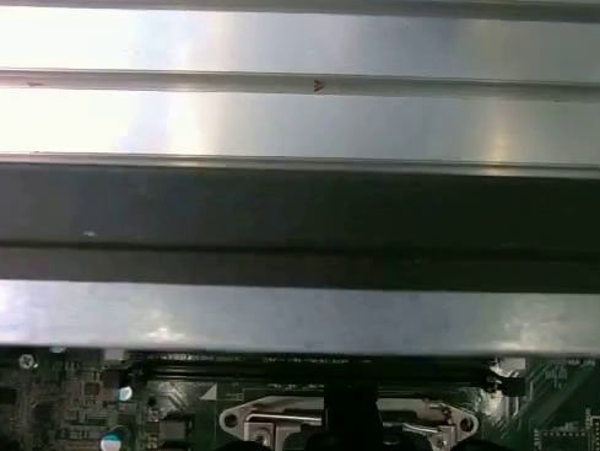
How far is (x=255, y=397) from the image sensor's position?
0.631ft

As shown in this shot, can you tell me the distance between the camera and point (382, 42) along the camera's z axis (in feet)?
0.76

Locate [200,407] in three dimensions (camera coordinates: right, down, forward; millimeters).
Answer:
(-39, 72, 194)

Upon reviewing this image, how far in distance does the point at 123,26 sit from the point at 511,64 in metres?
0.19

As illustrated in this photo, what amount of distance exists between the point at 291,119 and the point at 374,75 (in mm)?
46

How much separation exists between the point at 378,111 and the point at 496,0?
81 millimetres

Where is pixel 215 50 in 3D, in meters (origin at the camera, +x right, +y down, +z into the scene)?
(-0.040, -0.083, 0.232)

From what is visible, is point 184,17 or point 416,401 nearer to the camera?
point 416,401

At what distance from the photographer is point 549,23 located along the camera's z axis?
228 millimetres

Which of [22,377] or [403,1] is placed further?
[403,1]

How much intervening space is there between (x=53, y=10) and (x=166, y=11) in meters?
0.05

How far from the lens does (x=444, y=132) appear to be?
0.22m

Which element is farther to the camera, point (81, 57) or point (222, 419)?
point (81, 57)

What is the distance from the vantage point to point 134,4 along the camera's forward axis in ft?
0.77

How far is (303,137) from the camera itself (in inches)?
8.70

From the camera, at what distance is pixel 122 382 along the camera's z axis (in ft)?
0.65

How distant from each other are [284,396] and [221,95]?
13.6 centimetres

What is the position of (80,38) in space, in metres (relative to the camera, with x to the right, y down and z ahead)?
(-0.104, -0.089, 0.234)

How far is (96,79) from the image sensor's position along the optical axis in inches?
9.11

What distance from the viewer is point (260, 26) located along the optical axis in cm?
23.2

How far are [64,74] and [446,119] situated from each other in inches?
7.09
